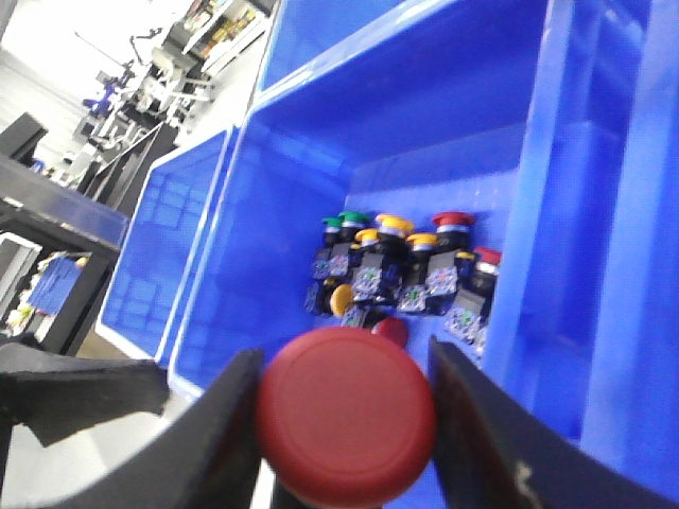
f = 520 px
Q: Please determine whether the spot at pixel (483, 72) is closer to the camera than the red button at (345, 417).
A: No
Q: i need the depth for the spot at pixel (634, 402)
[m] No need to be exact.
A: Approx. 0.18 m
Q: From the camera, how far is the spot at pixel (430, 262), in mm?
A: Approx. 481 mm
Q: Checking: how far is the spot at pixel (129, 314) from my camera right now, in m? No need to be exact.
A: Approx. 0.95 m
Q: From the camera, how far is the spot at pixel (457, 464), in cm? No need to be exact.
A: Approx. 9 cm
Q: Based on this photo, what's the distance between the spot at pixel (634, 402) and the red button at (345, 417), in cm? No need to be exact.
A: Approx. 13 cm
